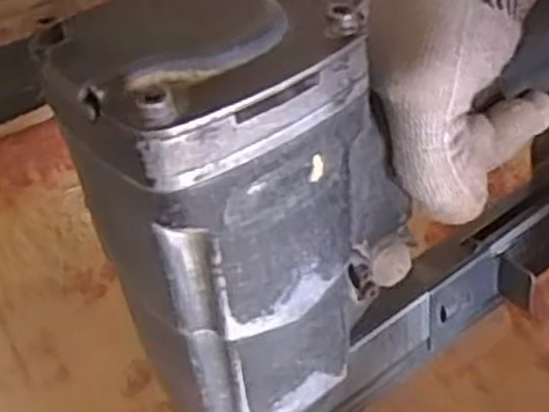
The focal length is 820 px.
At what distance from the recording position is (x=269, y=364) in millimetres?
260

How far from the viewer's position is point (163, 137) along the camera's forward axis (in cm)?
18.8

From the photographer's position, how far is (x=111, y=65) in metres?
0.200

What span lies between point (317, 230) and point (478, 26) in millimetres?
84

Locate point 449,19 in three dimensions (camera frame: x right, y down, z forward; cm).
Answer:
(5.5, -5.9, 25.5)

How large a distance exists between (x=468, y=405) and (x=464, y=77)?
0.931 ft

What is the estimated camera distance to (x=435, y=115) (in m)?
0.258

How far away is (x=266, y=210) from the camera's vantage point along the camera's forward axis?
21.9 cm

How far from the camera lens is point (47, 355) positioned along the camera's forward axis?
0.474 metres

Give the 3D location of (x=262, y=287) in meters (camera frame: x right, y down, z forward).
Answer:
(-0.004, 0.022, 0.235)

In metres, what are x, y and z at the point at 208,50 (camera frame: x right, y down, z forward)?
(-0.017, -0.039, 0.204)

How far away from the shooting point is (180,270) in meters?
0.227

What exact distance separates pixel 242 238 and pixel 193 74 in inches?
1.81

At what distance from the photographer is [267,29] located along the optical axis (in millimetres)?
210

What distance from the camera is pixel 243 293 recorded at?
23.3cm

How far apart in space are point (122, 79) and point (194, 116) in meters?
0.023
